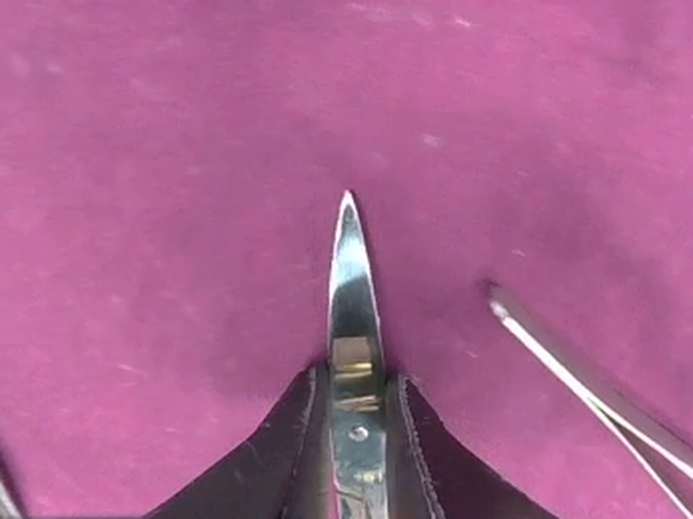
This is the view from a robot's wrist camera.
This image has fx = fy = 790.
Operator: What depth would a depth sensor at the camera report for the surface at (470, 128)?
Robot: 12.4 centimetres
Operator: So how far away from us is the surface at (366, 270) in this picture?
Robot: 13.6 centimetres
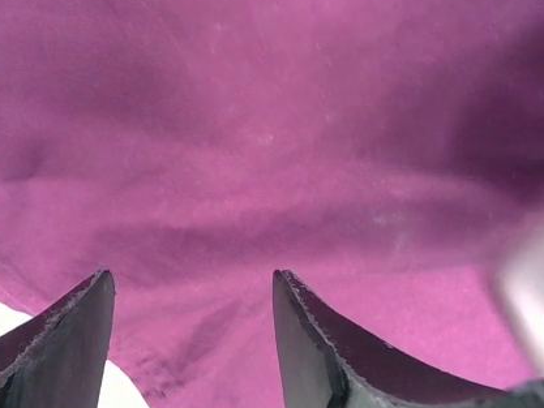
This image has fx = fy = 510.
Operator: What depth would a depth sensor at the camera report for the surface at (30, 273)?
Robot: 18.9 centimetres
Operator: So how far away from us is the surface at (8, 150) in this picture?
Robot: 15.8 centimetres
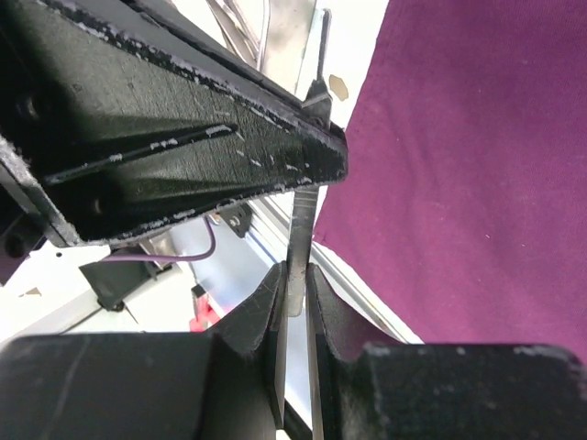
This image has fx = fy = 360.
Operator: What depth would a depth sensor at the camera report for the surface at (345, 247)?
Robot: 31.5 centimetres
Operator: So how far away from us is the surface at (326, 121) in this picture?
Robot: 10.5 centimetres
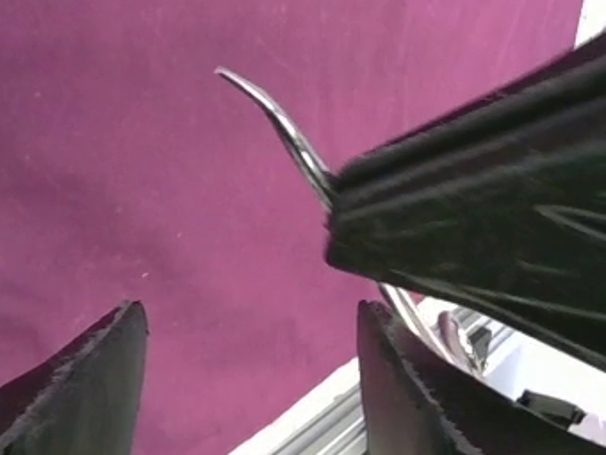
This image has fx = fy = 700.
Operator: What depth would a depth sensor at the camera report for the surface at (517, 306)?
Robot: 12.1 centimetres
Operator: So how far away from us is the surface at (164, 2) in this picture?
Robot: 24.8 centimetres
